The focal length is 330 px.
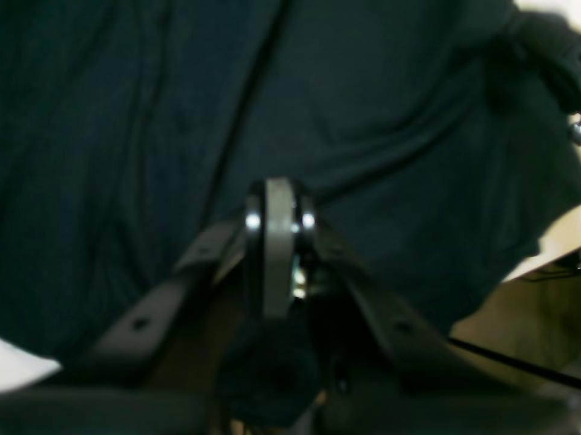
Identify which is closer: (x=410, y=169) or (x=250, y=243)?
(x=250, y=243)

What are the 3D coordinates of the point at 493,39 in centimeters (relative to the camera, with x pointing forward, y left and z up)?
(30.3, -18.0, 15.9)

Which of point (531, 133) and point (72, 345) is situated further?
point (531, 133)

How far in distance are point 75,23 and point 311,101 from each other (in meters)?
0.146

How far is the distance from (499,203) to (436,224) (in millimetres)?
85

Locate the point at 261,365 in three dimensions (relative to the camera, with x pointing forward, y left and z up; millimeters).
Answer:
(206, 19, -94)

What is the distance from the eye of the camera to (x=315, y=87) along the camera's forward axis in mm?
236

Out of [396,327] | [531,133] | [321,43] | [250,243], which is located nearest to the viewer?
[396,327]

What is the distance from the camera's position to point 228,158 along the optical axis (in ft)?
0.678

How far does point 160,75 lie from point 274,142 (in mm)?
80

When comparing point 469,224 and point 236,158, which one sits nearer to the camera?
point 236,158

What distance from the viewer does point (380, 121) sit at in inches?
10.03

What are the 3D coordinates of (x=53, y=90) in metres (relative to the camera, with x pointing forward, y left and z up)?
(0.166, 0.125, 0.067)

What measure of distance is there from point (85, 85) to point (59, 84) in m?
0.012

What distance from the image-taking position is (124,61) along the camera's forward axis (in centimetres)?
17.9

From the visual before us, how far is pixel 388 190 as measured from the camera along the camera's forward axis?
26.1 cm

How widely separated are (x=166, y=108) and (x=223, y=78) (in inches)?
1.56

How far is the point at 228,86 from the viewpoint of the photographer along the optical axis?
0.661ft

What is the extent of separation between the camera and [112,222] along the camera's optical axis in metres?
0.175

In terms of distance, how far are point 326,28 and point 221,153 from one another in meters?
0.123

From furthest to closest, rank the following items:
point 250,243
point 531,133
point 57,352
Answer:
point 531,133
point 57,352
point 250,243

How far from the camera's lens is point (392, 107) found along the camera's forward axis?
0.260m

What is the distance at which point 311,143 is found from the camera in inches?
9.15
